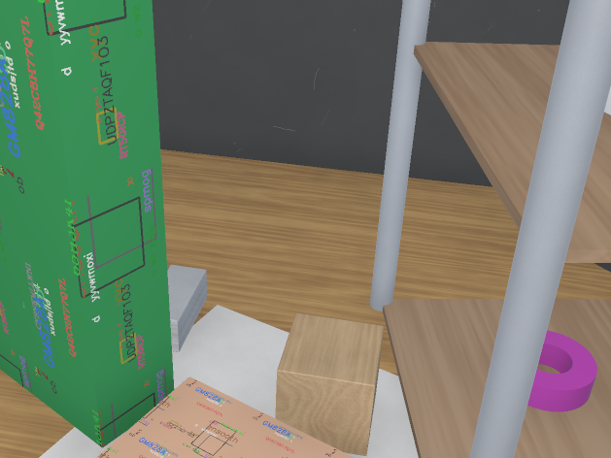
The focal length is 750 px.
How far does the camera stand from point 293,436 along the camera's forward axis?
0.447m

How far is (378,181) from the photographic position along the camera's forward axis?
31.29 inches

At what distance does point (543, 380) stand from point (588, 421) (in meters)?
0.038

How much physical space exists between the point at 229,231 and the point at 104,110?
332mm

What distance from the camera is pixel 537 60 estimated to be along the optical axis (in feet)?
1.536

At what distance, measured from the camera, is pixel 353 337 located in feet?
1.546

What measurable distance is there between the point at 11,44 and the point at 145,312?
17.2 cm

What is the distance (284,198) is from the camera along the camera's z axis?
0.753m

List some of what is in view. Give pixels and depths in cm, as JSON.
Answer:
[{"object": "cube", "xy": [330, 380], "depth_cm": 43.8}]

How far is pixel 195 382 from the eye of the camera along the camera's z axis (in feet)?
1.582

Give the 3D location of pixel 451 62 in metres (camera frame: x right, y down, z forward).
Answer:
(0.089, -0.101, 0.457)

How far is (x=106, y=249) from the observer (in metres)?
0.402

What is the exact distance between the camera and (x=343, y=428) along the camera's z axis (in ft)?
1.491

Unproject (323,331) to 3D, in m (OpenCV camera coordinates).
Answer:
(0.012, 0.065, 0.475)

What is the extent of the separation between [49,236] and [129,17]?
0.124 m
